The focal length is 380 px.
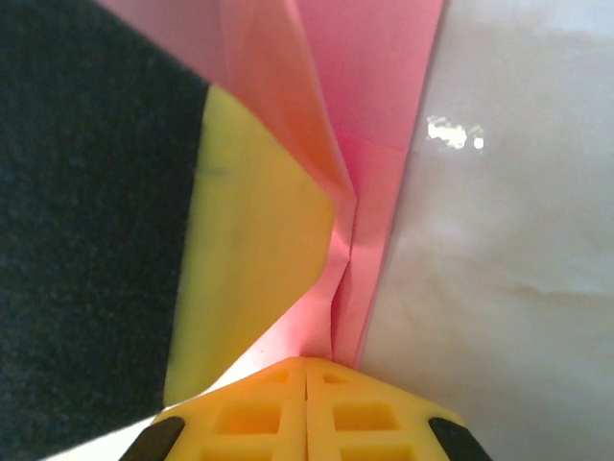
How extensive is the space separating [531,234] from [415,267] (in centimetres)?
2.0

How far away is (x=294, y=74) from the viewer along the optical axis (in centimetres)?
7.9

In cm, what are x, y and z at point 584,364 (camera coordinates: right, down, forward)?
(4.6, 2.1, 6.1)

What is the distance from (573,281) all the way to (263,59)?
7.2 cm

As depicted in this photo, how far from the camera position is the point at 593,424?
0.06 meters

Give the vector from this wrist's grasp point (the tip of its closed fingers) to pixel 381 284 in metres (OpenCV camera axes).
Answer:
(0.014, -0.025, -0.016)

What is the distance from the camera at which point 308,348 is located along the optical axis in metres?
0.09

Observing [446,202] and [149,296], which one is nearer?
[149,296]

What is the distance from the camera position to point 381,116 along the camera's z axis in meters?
0.07

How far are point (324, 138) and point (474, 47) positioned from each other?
0.03 meters

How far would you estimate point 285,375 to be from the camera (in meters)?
0.08

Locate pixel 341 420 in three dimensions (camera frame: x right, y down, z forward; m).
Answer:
(0.006, 0.035, 0.070)

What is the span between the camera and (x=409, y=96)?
0.219 ft

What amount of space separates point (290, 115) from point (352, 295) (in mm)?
41

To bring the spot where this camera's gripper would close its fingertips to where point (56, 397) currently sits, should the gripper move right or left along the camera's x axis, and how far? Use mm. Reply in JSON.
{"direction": "left", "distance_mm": 23}

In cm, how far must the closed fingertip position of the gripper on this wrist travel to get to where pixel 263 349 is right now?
1.4

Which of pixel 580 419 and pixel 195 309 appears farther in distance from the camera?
pixel 580 419

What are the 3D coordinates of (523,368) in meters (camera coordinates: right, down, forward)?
(0.038, 0.024, 0.066)

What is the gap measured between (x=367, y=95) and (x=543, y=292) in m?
0.05

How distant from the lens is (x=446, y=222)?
6.7 centimetres

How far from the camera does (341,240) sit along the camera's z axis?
80 mm

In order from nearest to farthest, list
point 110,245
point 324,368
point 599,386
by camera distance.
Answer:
point 110,245, point 599,386, point 324,368

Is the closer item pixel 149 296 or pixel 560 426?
pixel 149 296

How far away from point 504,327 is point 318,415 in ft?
0.12

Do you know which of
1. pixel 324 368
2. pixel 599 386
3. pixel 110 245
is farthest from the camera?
pixel 324 368

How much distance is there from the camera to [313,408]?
6.6 cm
